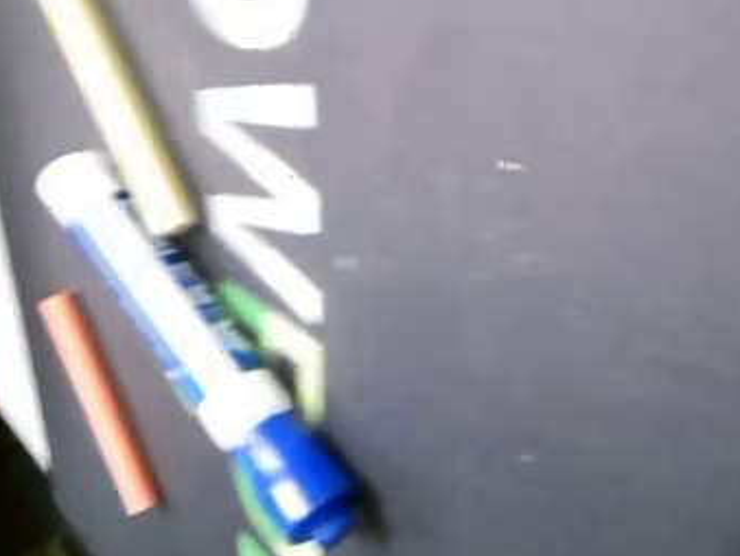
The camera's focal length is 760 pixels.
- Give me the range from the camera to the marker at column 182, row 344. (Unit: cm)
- About 17.8 centimetres.
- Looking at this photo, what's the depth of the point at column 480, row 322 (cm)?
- About 12.1 centimetres from the camera.
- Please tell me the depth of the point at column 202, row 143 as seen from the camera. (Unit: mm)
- About 175 millimetres.
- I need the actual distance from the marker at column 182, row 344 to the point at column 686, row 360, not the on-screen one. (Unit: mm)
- Looks like 117 millimetres.
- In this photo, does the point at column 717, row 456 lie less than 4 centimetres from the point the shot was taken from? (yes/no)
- No
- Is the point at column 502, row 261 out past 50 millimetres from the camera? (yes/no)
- Yes
